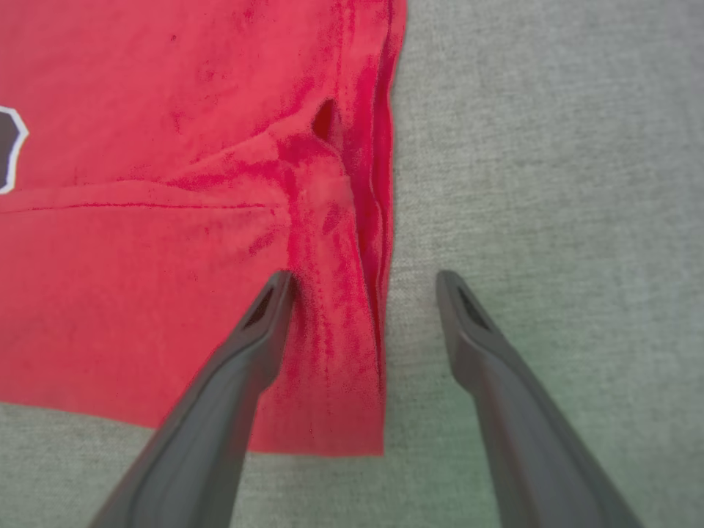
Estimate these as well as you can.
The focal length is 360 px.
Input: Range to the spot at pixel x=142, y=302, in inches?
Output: Roughly 4.8 in from the viewpoint.
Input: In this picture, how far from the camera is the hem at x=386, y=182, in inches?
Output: Close to 4.4 in.
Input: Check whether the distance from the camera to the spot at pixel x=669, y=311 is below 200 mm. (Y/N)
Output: Y
